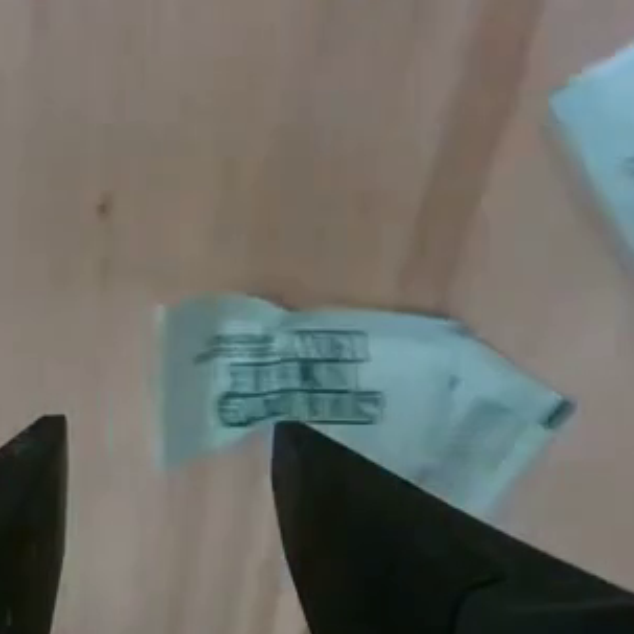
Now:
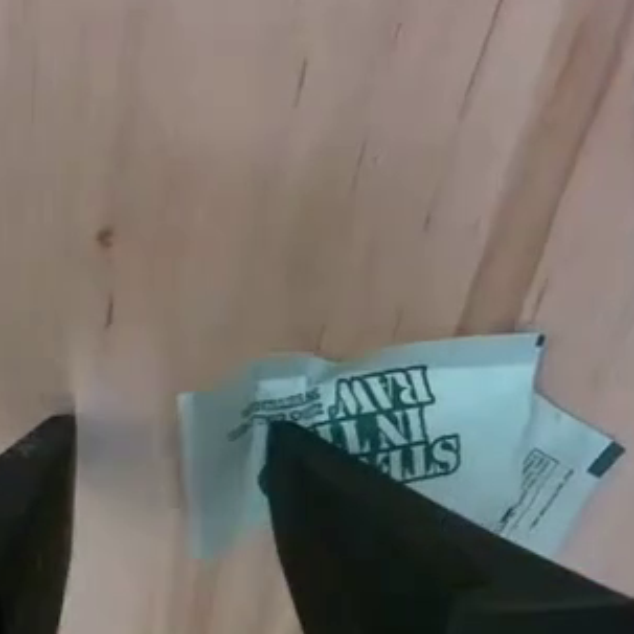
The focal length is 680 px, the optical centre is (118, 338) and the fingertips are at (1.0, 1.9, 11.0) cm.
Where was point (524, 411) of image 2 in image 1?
[440, 381]
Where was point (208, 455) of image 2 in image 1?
[178, 371]
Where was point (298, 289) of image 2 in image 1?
[253, 246]
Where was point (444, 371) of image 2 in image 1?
[378, 338]
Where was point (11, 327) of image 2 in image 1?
[32, 275]
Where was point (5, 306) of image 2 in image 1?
[28, 260]
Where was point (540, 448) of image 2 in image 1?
[485, 398]
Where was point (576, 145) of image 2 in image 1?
[493, 140]
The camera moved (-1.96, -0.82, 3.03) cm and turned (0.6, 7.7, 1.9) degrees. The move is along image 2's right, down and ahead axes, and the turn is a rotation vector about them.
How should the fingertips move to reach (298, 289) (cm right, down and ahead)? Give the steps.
Match in image 1: (253, 246)
Lens distortion: small
With the camera's turn undone = (253, 246) rotated by (-0.6, -7.7, -1.9) degrees = (157, 252)
Parallax in x = 157 - 298 = -141 px
Pixels from centre = 157 - 118 = 39 px
Depth = (focal length * move right - pixels from centre * move ahead) / parallax = (680 * (-1.96) - 39 * 3.03) / (-141) = (-1332.8 - 118.17) / (-141) = -1450.97 / (-141) = 10.3 cm
Right of the camera = (x - centre x) * depth / focal length = (298 - 118) * 10.3 / 680 = 2.7 cm
Down from the camera = (y - centre y) * depth / focal length = (289 - 338) * 10.3 / 680 = -0.7 cm
From the fingertips = (right, down, depth) - fingertips = (2.7, -0.7, 10.3) - (1.0, 1.9, 11.0) = (1.7, -2.6, -0.7) cm
Between the fingers? no
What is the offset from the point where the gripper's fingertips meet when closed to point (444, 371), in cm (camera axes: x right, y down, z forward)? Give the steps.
Match in image 1: (378, 338)
Lens distortion: small
With the camera's turn undone = (378, 338) rotated by (-0.6, -7.7, -1.9) degrees = (278, 338)
Parallax in x = 278 - 444 = -166 px
Pixels from centre = 278 - 118 = 160 px
Depth = (focal length * move right - pixels from centre * move ahead) / parallax = (680 * (-1.96) - 160 * 3.03) / (-166) = (-1332.8 - 484.8) / (-166) = -1817.6 / (-166) = 10.9 cm
Right of the camera = (x - centre x) * depth / focal length = (444 - 118) * 10.9 / 680 = 5.2 cm
Down from the camera = (y - centre y) * depth / focal length = (371 - 338) * 10.9 / 680 = 0.5 cm
From the fingertips = (right, down, depth) - fingertips = (5.2, 0.5, 10.9) - (1.0, 1.9, 11.0) = (4.2, -1.4, -0.1) cm
Between the fingers? maybe
